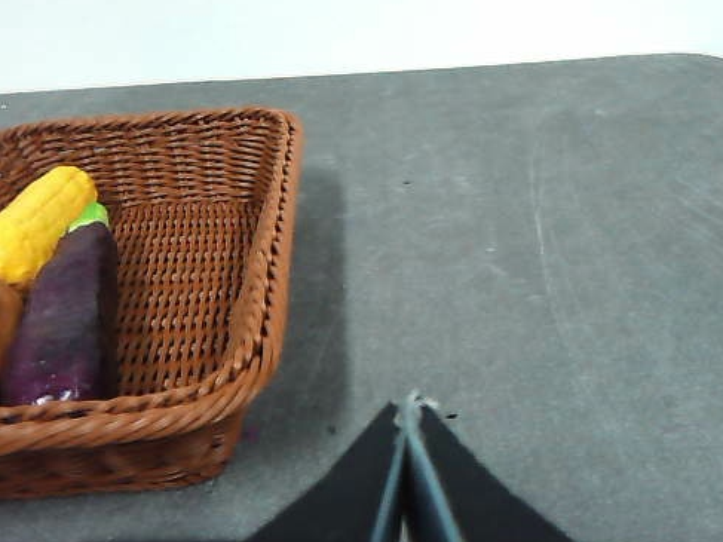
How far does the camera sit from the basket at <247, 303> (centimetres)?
27.5 centimetres
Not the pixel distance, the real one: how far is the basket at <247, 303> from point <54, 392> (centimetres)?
7.5 centimetres
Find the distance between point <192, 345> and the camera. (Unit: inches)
13.3 inches
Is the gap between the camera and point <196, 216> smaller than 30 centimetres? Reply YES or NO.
NO
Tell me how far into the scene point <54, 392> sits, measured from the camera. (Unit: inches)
9.9 inches
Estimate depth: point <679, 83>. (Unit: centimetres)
64.2 centimetres
